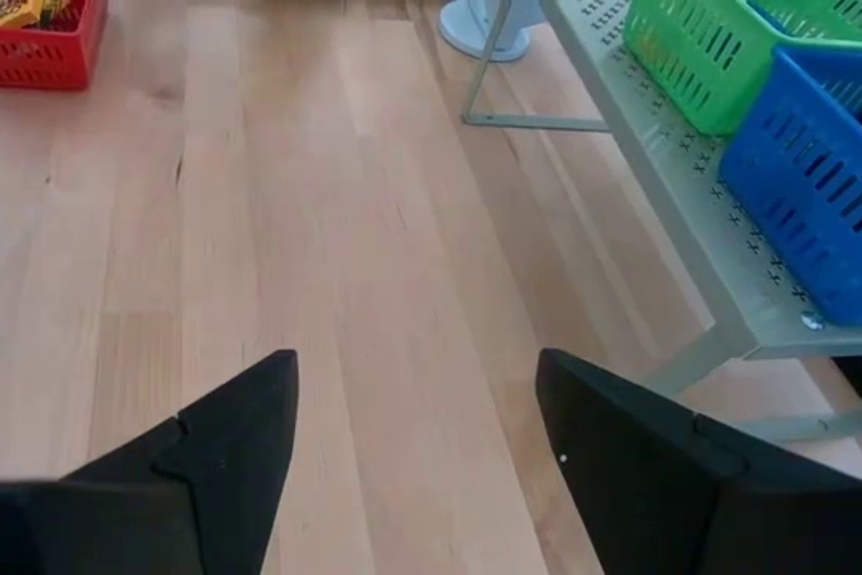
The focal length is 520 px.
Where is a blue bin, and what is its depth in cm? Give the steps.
Location: (805, 162)
Opposite edges: (804, 50), (804, 286)
Apparent span = 286 − 50 = 236 px
True span ≈ 9.8 cm
Distance = focal length × true span ÷ apparent span = 520 × 9.8 ÷ 236 = 21.6 cm
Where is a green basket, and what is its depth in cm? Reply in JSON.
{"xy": [703, 42], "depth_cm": 25.2}
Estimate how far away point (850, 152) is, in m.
0.186
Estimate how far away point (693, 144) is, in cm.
26.1
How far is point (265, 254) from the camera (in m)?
0.362
